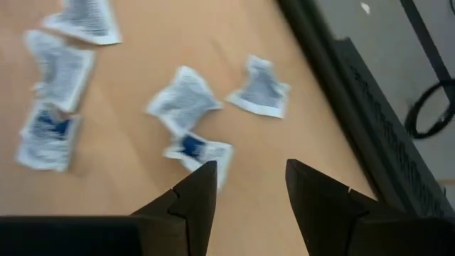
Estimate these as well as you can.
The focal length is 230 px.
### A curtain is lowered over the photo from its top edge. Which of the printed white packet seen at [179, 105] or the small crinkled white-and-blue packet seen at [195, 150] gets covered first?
the printed white packet

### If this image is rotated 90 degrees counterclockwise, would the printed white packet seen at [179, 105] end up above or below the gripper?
below

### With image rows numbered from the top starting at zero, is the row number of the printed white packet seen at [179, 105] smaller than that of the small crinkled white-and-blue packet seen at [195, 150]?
yes

